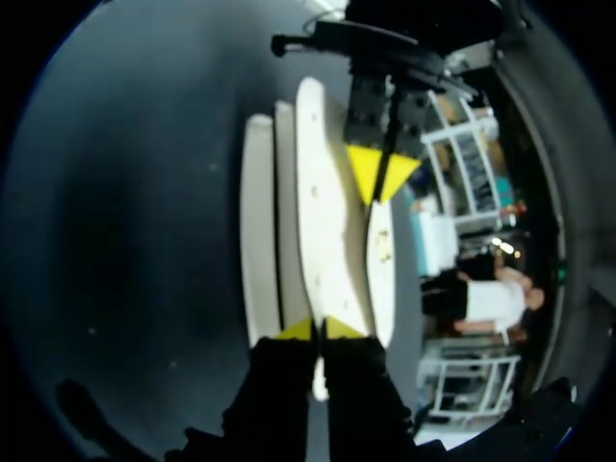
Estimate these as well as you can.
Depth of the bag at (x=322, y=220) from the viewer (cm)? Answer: 11.2
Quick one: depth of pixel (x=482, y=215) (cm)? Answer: 187.6
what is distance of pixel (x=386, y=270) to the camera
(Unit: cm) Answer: 16.6
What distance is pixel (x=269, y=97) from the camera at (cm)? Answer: 17.5
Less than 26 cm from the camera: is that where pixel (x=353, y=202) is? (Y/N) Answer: Y
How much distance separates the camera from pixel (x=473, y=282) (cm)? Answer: 154.5
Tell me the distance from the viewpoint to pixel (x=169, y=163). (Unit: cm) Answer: 10.1
